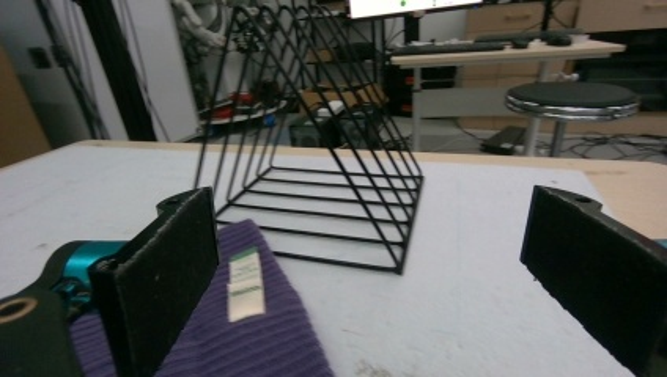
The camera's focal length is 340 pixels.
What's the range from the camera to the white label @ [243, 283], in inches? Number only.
8

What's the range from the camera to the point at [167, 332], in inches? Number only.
3

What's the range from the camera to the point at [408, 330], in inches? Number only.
8

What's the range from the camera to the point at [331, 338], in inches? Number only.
8

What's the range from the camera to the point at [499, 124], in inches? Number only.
95

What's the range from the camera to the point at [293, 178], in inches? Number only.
16

